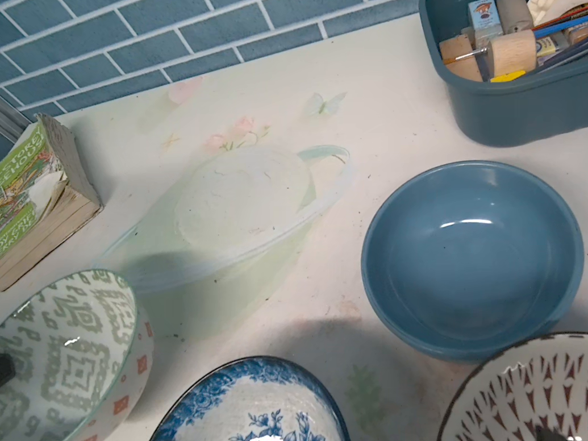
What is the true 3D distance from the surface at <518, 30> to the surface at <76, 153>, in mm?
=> It's about 530 millimetres.
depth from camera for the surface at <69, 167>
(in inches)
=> Somewhere near 19.1 inches.
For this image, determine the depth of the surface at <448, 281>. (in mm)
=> Approximately 231 millimetres.
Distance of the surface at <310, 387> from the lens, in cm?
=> Maybe 18.8 centimetres.
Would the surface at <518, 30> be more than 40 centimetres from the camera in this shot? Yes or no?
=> No
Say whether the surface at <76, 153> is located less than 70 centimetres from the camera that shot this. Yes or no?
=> Yes
